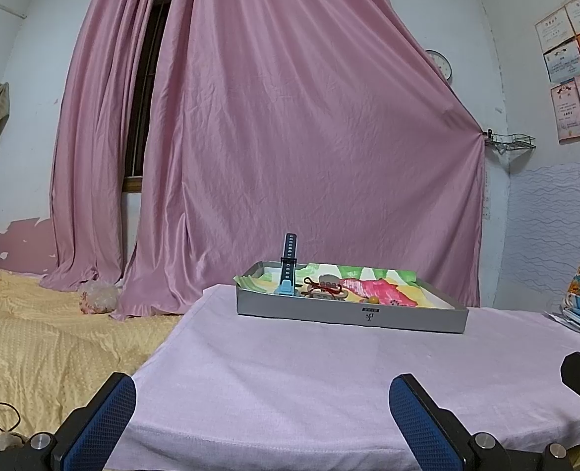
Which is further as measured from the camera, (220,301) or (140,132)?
(140,132)

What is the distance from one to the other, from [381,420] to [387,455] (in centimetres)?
3.5

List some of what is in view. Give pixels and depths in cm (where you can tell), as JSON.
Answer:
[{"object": "shallow grey box", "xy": [346, 313], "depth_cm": 38.9}, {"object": "small yellow bead", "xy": [371, 300]}, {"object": "red-corded bracelet", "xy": [325, 288]}, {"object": "blue watch band", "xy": [287, 265]}]

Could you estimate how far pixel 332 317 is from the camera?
391 millimetres

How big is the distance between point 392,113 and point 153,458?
1419mm

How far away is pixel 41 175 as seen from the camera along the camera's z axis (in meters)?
1.414

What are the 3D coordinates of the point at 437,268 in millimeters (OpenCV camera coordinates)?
(668, 126, 1256)

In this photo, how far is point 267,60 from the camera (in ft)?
4.112

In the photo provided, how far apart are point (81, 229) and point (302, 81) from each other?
1.393 m

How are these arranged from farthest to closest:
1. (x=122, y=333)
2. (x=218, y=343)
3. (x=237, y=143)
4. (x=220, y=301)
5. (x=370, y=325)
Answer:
1. (x=237, y=143)
2. (x=122, y=333)
3. (x=220, y=301)
4. (x=370, y=325)
5. (x=218, y=343)

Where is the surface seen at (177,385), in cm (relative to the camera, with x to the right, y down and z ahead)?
(-9.2, 12.0, 21.4)

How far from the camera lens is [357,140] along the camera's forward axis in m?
1.267

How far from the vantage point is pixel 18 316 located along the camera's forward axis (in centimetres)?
90.5

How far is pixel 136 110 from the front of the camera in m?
1.357

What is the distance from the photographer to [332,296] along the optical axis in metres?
0.423

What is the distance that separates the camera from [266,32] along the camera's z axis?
1.243 metres

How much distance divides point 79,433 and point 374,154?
4.425ft

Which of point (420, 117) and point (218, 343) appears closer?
point (218, 343)
